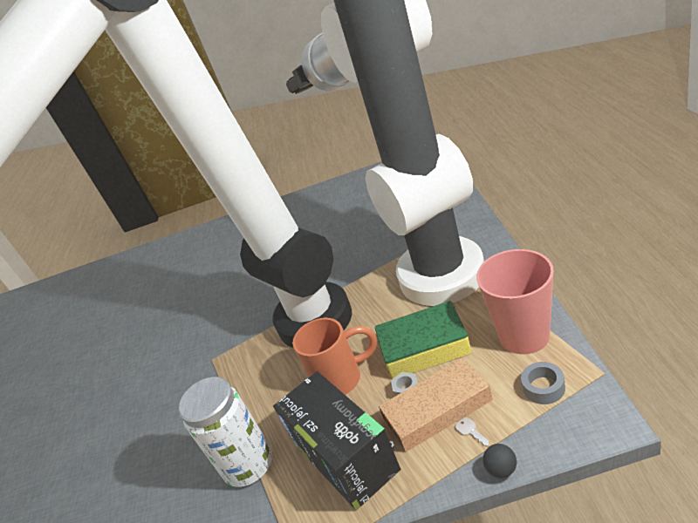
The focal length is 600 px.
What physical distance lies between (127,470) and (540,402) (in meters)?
0.54

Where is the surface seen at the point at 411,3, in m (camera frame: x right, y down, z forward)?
(0.077, -0.321, 0.742)

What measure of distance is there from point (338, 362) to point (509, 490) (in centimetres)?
25.0

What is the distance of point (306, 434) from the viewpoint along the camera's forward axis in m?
0.65

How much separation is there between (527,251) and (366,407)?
28.1cm

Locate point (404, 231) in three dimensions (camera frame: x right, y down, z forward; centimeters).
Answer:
(7.3, -4.0, 79.4)

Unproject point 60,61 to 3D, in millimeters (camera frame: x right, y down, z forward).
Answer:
(-263, -183, 546)

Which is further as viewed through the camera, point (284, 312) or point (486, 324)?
point (284, 312)

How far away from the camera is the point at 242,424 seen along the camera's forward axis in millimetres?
676

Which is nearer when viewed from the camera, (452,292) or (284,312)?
(452,292)

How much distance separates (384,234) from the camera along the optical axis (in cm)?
105.5

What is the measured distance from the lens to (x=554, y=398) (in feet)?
2.24

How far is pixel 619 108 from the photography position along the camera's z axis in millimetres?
2404

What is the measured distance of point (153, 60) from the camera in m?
0.61

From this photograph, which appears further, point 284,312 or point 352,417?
point 284,312

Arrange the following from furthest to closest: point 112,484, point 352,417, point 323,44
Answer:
point 323,44 > point 112,484 > point 352,417

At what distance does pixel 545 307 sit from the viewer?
0.70 m

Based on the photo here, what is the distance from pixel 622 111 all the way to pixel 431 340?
6.609 feet

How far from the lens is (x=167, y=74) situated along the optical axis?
62.6 cm

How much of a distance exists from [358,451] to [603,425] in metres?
0.27

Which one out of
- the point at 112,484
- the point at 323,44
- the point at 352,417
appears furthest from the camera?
the point at 323,44

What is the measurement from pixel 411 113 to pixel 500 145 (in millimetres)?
1840

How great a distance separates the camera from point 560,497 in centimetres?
125.0
